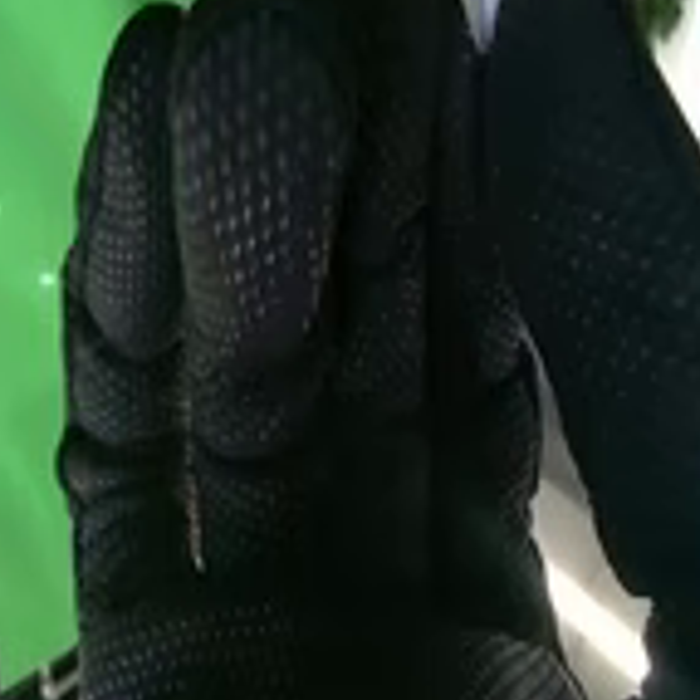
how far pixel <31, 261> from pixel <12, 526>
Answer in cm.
36.6 centimeters

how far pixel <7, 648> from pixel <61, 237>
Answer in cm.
59.9 centimeters

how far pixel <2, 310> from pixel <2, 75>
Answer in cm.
27.6 centimeters

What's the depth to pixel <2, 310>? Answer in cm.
111.0 centimeters

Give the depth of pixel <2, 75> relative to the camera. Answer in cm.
102.4 centimeters

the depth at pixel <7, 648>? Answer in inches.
50.9 inches

